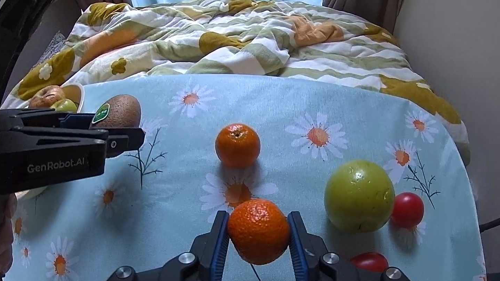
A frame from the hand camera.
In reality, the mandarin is three centimetres wide.
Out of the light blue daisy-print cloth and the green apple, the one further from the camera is the light blue daisy-print cloth.
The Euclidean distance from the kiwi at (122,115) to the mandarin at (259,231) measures fourteen centimetres.
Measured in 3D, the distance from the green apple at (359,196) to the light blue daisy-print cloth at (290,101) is fourteen centimetres.
